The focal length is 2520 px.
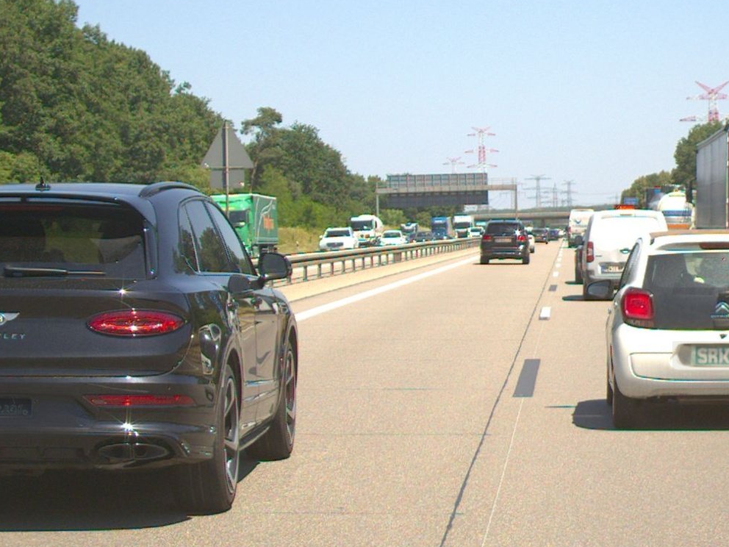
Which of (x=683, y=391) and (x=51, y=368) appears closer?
(x=51, y=368)

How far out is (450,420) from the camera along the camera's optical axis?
18795 millimetres

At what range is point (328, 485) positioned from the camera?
14225 mm

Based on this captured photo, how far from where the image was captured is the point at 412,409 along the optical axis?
64.6 feet

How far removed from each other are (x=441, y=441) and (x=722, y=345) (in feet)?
6.61

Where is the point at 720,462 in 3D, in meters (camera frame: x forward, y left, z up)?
(15.57, -2.21, -1.16)

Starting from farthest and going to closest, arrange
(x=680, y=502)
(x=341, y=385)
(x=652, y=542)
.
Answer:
(x=341, y=385), (x=680, y=502), (x=652, y=542)

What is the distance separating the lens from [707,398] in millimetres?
16787

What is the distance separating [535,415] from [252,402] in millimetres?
6322

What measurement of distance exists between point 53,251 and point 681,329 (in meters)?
7.09

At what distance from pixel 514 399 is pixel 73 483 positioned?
9.88 m

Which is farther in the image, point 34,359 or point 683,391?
point 683,391

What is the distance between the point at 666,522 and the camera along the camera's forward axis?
40.8ft

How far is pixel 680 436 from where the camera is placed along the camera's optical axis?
682 inches

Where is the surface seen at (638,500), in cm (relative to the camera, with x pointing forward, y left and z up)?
(1350, -148, -121)

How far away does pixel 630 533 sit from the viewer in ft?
39.7

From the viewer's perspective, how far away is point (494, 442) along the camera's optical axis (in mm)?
17036

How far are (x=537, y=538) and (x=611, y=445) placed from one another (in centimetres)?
475

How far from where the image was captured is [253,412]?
1348 centimetres

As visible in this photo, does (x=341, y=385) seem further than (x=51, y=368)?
Yes

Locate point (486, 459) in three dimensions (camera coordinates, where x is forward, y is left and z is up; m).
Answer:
(15.80, -0.77, -1.16)

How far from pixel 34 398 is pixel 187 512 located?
1.14 metres

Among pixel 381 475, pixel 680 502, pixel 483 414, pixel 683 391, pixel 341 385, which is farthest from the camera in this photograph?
pixel 341 385
